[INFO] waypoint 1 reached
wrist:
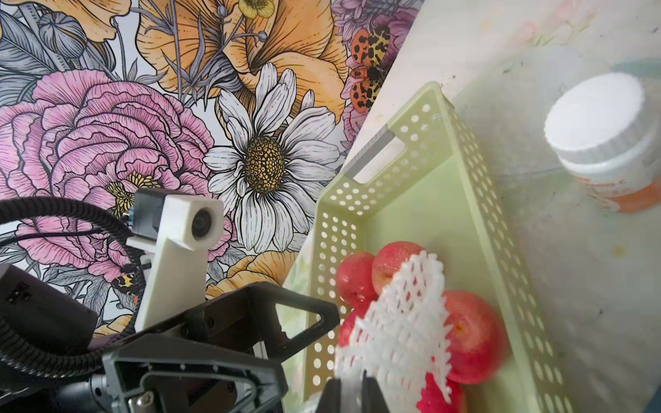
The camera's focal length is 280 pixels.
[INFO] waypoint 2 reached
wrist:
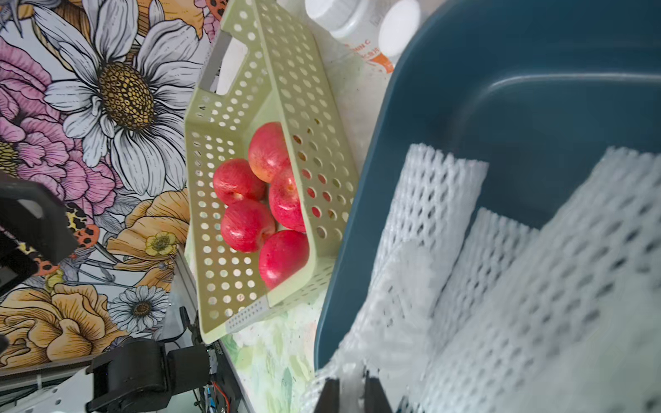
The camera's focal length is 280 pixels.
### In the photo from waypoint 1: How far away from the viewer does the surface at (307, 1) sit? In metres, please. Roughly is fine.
~0.51 m

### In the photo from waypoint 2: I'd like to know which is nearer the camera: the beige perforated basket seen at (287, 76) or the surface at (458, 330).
the surface at (458, 330)

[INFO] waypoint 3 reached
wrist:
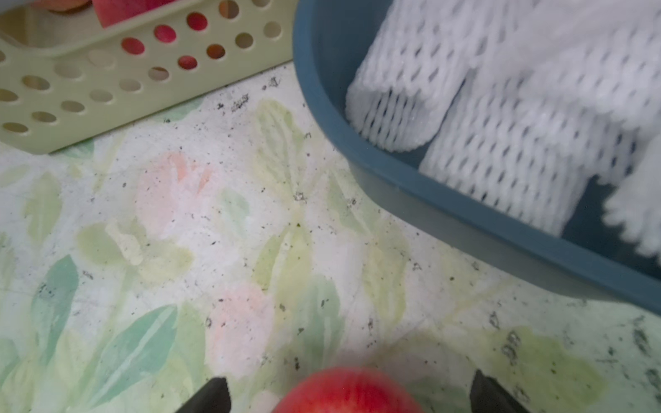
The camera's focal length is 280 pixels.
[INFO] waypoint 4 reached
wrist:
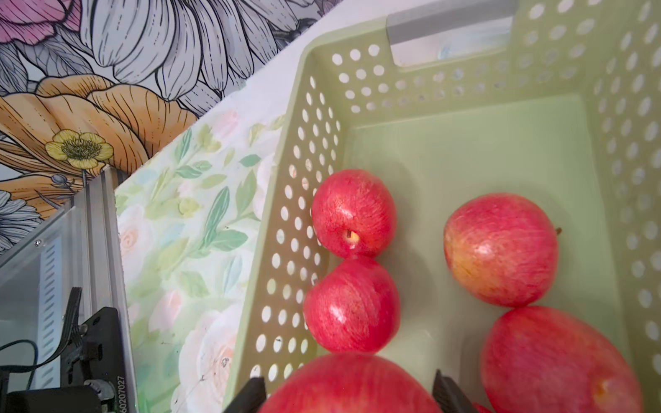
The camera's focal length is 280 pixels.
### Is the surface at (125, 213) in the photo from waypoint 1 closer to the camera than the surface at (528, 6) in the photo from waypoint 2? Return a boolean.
false

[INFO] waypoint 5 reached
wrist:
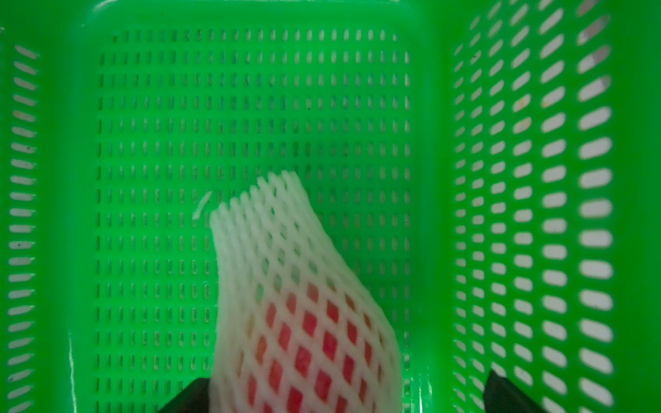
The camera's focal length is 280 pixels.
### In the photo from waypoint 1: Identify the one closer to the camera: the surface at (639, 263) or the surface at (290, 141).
the surface at (639, 263)

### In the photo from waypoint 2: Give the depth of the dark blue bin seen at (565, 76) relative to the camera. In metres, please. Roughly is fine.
~0.15 m

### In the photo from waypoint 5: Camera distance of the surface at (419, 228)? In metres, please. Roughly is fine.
~0.14 m

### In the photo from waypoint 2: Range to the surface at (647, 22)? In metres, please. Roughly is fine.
~0.11 m

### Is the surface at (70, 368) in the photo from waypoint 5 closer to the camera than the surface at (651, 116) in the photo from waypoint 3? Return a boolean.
false

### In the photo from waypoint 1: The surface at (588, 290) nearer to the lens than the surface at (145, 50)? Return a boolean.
true

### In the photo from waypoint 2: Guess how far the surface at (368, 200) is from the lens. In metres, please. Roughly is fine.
~0.18 m

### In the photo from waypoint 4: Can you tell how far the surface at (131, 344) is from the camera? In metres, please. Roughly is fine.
~0.29 m

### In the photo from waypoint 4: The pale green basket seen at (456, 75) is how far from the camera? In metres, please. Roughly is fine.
~0.22 m

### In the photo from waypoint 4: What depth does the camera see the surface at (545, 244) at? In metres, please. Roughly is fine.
~0.14 m

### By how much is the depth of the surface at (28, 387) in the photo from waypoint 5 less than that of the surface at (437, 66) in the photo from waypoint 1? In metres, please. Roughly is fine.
0.28 m

